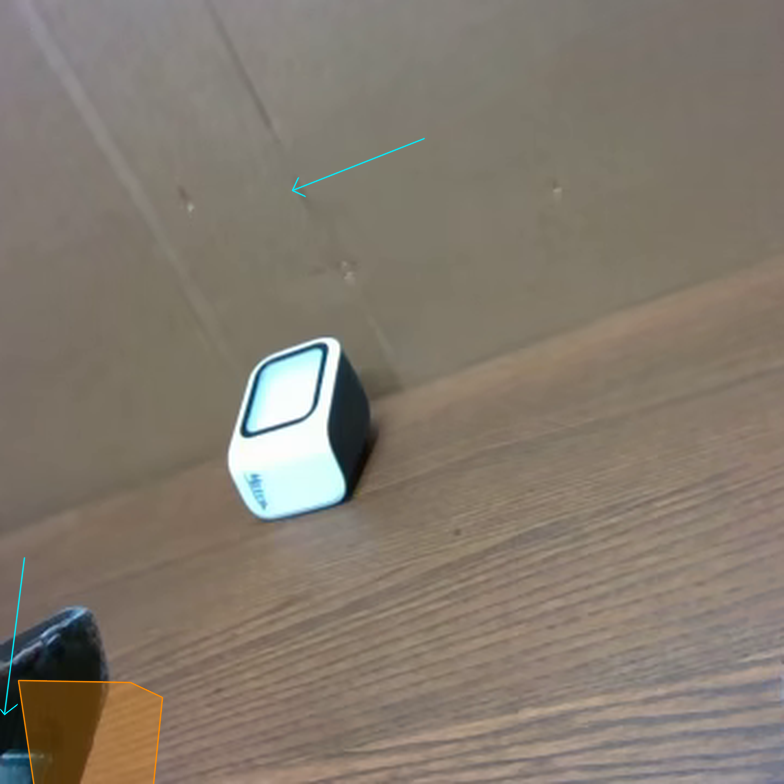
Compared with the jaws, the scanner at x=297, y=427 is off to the left.
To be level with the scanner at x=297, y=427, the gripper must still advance 39 cm.
